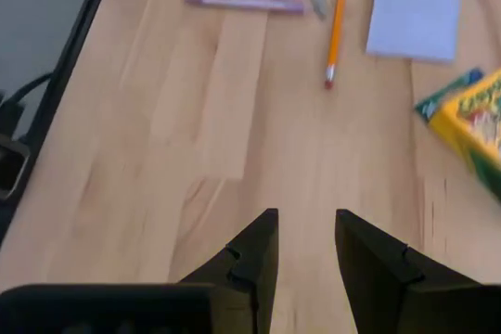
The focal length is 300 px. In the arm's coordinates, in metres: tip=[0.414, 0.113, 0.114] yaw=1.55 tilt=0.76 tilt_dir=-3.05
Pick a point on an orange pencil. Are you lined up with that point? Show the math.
Orange pencil: pixel (336, 31)
Spot straight below the gripper: (313, 258)
Offset right in the picture ≈ 0.030 m
Offset up in the picture ≈ 0.211 m
Picture right, in the arm's axes = (cos(yaw), sin(yaw)) = (cos(1.55), sin(1.55)) = (0.021, 1.000)
Picture up, in the arm's axes = (-sin(yaw), cos(yaw)) = (-1.000, 0.021)
Move = offset right × picture right + offset up × picture up = 0.030 × (0.021, 1.000) + 0.211 × (-1.000, 0.021) = (-0.210, 0.034) m
New position = tip + move = (0.414, 0.113) + (-0.210, 0.034) = (0.204, 0.147) m
Length of the move = √((-0.210)² + 0.034²) = 0.213 m
Lined up (within 0.02 m)? 0.213 ≥ 0.02, so no
